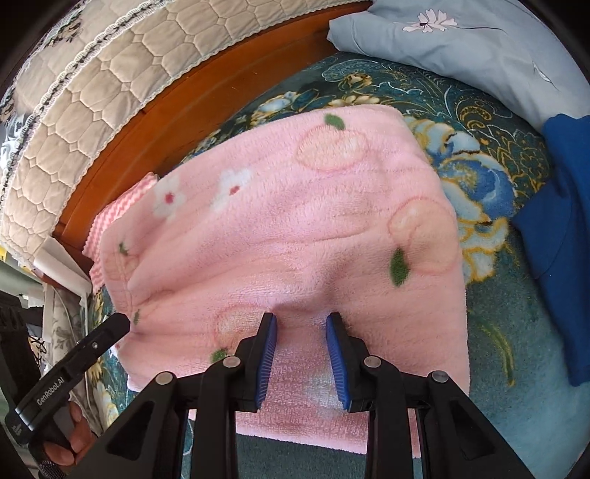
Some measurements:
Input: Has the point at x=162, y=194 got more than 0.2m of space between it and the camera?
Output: No
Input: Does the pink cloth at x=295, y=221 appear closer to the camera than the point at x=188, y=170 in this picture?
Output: Yes
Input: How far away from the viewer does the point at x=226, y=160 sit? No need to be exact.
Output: 0.13m
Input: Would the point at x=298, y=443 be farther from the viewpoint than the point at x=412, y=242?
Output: Yes
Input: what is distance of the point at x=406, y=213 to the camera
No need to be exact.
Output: 0.10m
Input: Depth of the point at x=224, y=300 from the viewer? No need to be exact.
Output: 0.12m
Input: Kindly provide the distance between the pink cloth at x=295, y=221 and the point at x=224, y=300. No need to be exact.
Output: 0.06m
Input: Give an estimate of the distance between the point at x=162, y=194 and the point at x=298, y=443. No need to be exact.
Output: 0.21m
